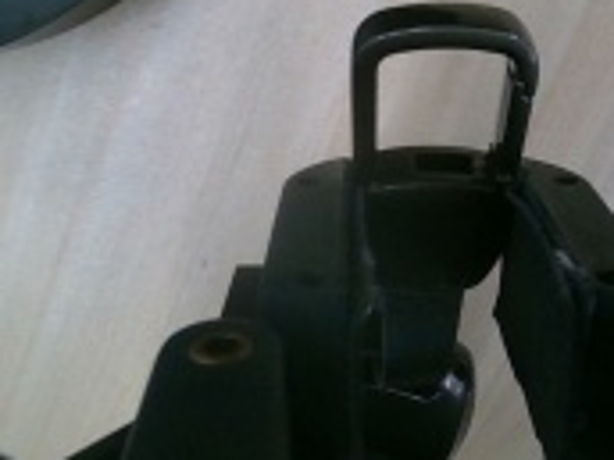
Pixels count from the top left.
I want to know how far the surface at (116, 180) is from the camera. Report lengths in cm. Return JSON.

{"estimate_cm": 17.3}

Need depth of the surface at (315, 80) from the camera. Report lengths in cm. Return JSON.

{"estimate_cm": 16.5}

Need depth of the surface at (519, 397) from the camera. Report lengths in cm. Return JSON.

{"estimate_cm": 18.6}

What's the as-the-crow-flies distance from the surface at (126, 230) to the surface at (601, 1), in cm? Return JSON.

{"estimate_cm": 11.5}

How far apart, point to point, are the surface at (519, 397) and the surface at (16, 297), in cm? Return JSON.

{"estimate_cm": 12.0}

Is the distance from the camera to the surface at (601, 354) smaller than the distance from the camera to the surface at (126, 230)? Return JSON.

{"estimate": true}

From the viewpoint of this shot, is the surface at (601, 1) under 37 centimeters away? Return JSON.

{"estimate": true}

